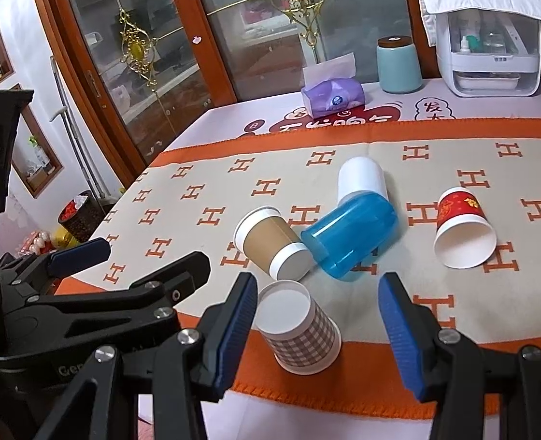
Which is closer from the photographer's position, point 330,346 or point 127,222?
point 330,346

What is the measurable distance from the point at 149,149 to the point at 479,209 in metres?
1.683

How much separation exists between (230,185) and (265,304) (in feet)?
1.167

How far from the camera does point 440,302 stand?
267mm

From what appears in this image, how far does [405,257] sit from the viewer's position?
32.5 cm

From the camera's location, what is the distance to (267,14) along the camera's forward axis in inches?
28.67

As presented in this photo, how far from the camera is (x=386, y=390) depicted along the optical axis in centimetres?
22.8

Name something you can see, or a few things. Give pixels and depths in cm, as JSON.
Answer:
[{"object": "checked cup", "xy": [299, 329], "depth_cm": 22.6}]

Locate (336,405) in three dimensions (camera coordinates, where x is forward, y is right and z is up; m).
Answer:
(0.236, 0.055, -0.178)

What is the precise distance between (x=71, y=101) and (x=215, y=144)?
109.6cm

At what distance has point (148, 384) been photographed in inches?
2.88

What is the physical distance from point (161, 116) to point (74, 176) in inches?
26.05

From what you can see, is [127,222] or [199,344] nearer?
[199,344]

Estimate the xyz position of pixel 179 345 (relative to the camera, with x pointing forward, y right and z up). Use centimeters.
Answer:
(8.1, -2.9, -3.8)

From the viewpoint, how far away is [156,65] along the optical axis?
1034 millimetres

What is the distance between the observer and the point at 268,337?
0.237 metres

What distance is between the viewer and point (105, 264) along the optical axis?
532 mm

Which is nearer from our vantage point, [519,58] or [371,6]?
[519,58]
